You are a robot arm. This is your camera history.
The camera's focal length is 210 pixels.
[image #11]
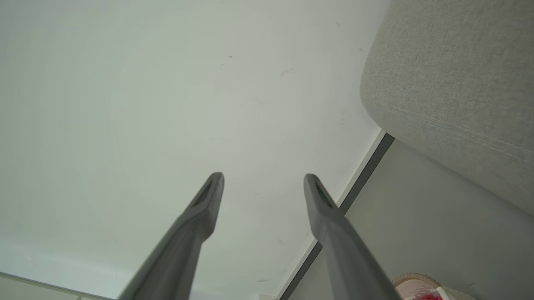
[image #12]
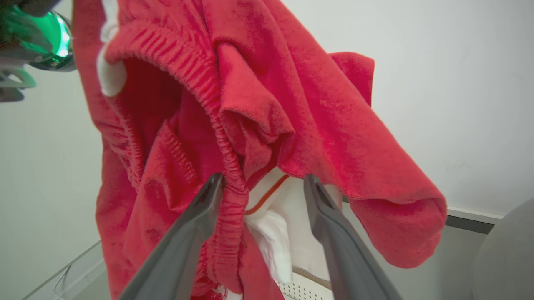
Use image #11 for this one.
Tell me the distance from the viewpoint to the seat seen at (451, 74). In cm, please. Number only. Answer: 19.2
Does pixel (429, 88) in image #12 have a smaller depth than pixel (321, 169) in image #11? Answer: Yes
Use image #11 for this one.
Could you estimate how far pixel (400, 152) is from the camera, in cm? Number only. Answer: 65.6
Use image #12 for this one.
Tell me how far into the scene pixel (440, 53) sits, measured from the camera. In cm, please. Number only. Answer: 42.3
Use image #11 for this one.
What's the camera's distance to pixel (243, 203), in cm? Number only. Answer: 78.9
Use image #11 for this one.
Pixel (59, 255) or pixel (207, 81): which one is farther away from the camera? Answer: pixel (59, 255)
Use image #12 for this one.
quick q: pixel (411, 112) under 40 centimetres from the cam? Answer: No
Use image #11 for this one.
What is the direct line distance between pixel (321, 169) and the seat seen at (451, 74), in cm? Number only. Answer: 55.4
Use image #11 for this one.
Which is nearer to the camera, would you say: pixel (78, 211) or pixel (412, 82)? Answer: pixel (412, 82)
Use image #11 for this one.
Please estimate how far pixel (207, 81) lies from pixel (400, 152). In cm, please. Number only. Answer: 65.1
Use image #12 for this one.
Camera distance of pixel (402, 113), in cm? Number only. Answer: 52.3
